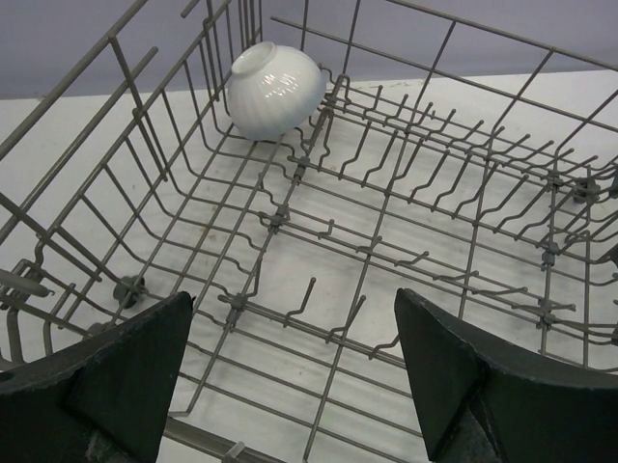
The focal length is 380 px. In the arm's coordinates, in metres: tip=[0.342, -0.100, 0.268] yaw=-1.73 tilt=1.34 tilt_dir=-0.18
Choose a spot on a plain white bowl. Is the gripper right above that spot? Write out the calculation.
Plain white bowl: at (277, 87)
Where the gripper would land: (283, 378)
Offset right in the image ≈ -0.018 m
Offset up in the image ≈ 0.276 m
Image right, in the arm's axes = (cos(yaw), sin(yaw)) = (cos(-1.73), sin(-1.73)) = (-0.159, -0.987)
Image up, in the arm's axes = (-sin(yaw), cos(yaw)) = (0.987, -0.159)
Move = offset right * image right + offset up * image up = -0.018 * (-0.159, -0.987) + 0.276 * (0.987, -0.159) = (0.275, -0.026) m
Goal = tip + move = (0.342, -0.100) + (0.275, -0.026) = (0.617, -0.126) m
Distance to move = sqrt(0.275^2 + (-0.026)^2) = 0.276 m
Lined up (within 0.02 m)? 0.276 >= 0.02, so no
